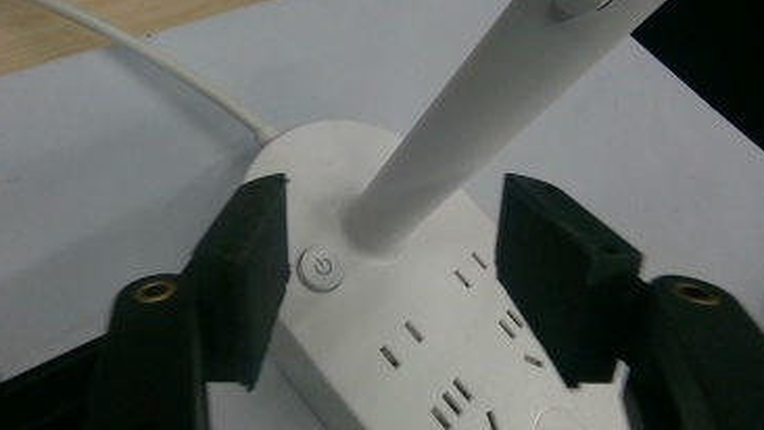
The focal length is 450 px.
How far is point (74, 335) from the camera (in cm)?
14.4
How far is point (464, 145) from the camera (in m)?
0.11
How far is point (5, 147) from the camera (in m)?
0.17
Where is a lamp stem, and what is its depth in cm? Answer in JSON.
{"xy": [433, 149], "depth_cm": 12.0}
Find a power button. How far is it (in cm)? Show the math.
Location: (322, 270)
Edge pixels: (320, 245), (320, 291)
Apparent span = 291 - 245 = 46 px
Physical span ~ 1.5 cm
Depth = focal length * physical span / apparent span = 450 * 1.5 / 46 = 14.7 cm
